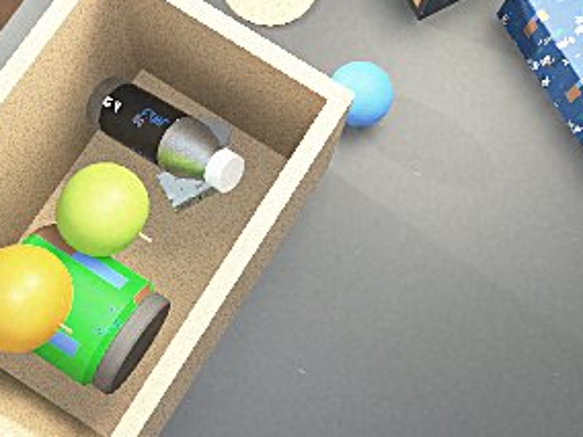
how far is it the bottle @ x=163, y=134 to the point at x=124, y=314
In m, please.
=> 0.135m
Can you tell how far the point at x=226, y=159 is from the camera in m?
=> 0.685m
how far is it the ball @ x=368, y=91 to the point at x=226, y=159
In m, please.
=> 0.159m
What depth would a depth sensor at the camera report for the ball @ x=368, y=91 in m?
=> 0.778m
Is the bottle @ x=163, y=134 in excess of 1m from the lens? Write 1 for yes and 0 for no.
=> 0
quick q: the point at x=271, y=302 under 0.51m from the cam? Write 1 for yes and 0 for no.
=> 0
